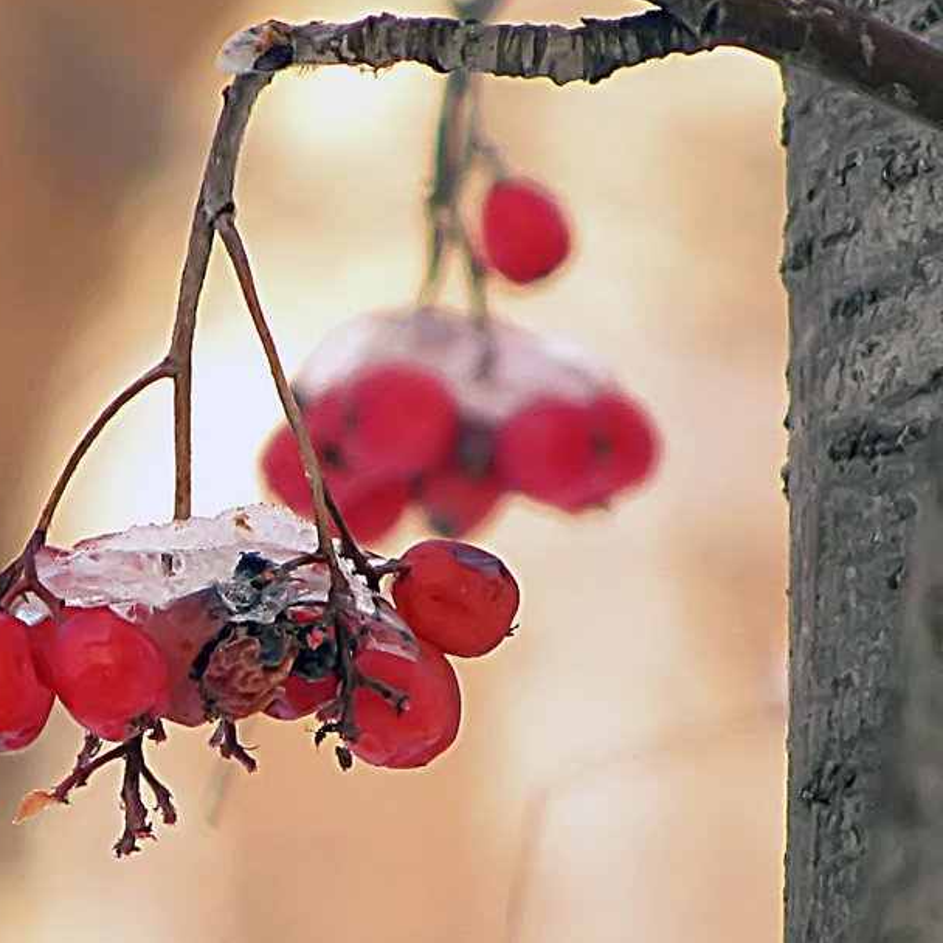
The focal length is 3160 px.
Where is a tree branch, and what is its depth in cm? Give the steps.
Pixel: (467, 44)
Edges: (221, 51), (714, 44)
Size in pixels = √((714 - 221)² + (51 - 44)²) = 493 px
Actual size ≈ 3.2 cm
Depth = focal length × actual size / size in pixels = 3160 × 3.2 / 493 = 20.5 cm
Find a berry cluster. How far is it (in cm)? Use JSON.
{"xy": [211, 649], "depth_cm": 22.9}
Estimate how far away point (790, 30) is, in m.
0.19
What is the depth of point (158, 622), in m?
0.23
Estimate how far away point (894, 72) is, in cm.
19.1
